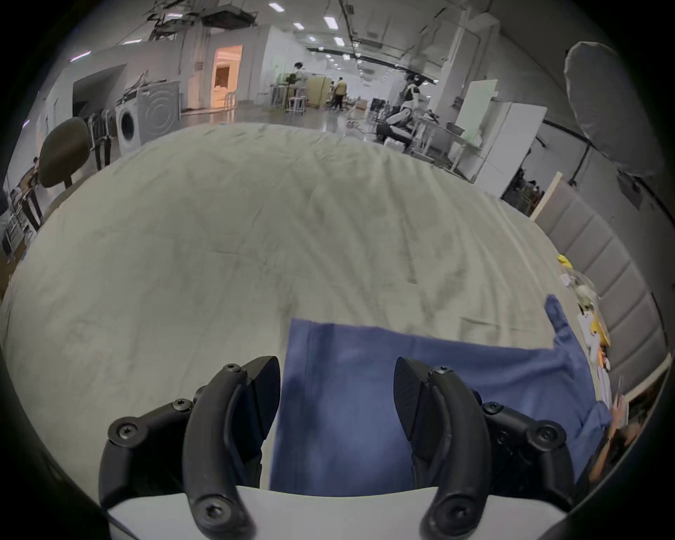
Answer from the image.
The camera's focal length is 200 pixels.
> How far away from the viewer does the spot at pixel <503, 265> sit (centimetres)? Leave out the unit.
30.2
> Could you estimate how far the spot at pixel <288, 175> is from the camera (centimetres)? Leave out the unit.
31.4
> Please tell me the depth of the spot at pixel <463, 116> as seen from the camera. In centimetres, please. Leave out the unit.
260.9
> I need to know: is the spot at pixel <329, 384> nearer the camera than the spot at pixel <438, 321> is? True or false?
true
> Does the spot at pixel <482, 316> fall at a range of less than 12 centimeters from the camera? True or false?
false
> At what distance from the camera does the spot at pixel <231, 248> appear (centimetres)? Leave out the unit.
18.4
> Work out how far the spot at pixel <329, 384> is from the spot at pixel <463, 116>. In centimetres, please. Leave out the unit.
467.2
> Judging from the image, how far is the spot at pixel <482, 316> from the spot at pixel <231, 248> (centimetres)? Leave out the unit.
29.6
